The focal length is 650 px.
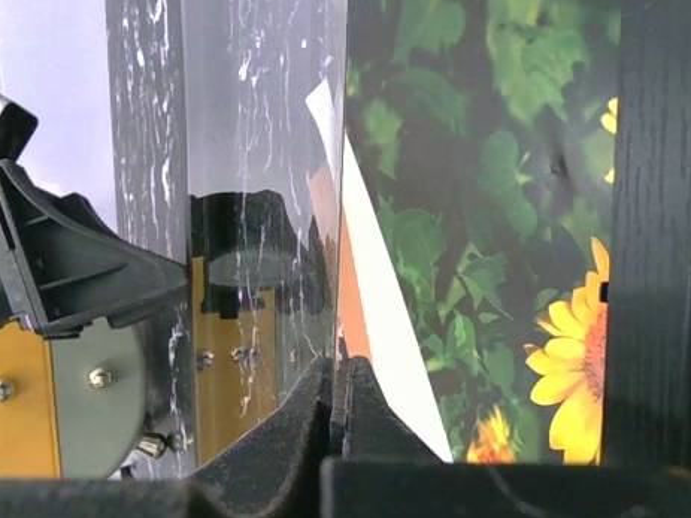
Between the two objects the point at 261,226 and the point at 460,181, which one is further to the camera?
the point at 261,226

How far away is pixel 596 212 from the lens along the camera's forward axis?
15.6 cm

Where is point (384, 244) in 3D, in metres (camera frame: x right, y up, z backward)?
(0.015, 0.005, -0.243)

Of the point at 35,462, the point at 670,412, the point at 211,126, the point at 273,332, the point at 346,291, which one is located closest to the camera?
the point at 670,412

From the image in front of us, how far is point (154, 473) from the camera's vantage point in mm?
683

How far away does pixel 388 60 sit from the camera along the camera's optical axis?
9.14 inches

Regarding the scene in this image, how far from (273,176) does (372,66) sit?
0.117 meters

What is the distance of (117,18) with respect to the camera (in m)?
0.692

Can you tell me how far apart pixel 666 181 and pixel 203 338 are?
40.0cm

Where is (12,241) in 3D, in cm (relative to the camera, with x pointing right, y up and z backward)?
(-19.2, 1.0, -38.1)

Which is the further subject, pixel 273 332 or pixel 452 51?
pixel 273 332

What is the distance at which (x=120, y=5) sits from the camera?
0.678 meters

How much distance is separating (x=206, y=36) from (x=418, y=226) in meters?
0.277

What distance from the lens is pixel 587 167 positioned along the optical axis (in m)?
0.158

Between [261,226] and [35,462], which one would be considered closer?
[261,226]

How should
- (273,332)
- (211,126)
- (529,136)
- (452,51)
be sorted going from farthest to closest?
1. (211,126)
2. (273,332)
3. (452,51)
4. (529,136)

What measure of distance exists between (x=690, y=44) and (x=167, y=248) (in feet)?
1.676

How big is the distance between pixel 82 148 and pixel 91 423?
0.370 meters

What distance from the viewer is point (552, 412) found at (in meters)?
0.171

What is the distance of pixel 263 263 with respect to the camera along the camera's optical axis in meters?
0.367

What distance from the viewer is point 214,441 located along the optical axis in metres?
0.469

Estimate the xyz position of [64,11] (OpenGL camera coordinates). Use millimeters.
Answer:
(-325, 287, -776)

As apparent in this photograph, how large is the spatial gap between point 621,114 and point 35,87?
2.570 feet
